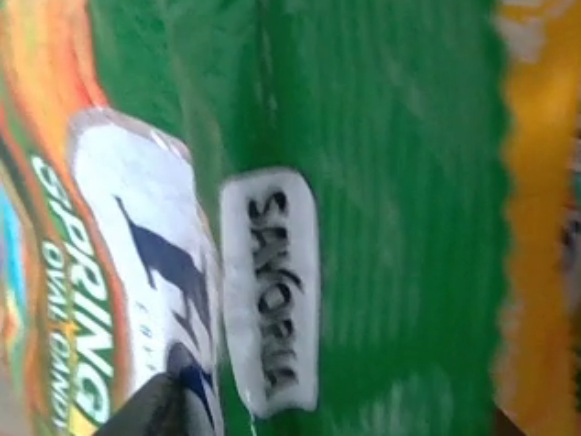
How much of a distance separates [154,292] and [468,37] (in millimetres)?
59

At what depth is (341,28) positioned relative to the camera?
0.065 meters

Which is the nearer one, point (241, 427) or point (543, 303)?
point (241, 427)

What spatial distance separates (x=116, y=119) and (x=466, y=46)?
0.050 meters

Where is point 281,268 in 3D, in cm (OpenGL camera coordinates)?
(-0.1, -0.5, -7.1)

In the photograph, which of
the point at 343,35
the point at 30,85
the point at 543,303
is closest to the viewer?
the point at 343,35

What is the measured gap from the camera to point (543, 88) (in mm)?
122

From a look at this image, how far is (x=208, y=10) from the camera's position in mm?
67

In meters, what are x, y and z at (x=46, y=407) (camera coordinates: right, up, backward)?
(-0.051, -0.039, -0.154)

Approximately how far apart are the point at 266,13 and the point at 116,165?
4.4 cm

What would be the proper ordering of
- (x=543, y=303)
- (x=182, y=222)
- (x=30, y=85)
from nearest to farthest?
1. (x=182, y=222)
2. (x=30, y=85)
3. (x=543, y=303)

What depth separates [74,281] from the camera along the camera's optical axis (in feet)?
0.413

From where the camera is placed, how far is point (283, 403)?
0.245 ft

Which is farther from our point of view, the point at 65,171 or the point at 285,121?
the point at 65,171

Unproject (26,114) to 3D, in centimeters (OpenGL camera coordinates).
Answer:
(-4.3, 1.7, -11.9)

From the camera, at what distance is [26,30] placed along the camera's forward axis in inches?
4.35

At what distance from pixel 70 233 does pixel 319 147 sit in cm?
6.7

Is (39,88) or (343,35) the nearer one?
(343,35)

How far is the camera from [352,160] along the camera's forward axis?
68mm

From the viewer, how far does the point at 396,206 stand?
0.069 metres

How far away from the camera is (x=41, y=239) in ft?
0.434

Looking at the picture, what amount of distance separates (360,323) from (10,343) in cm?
11.6
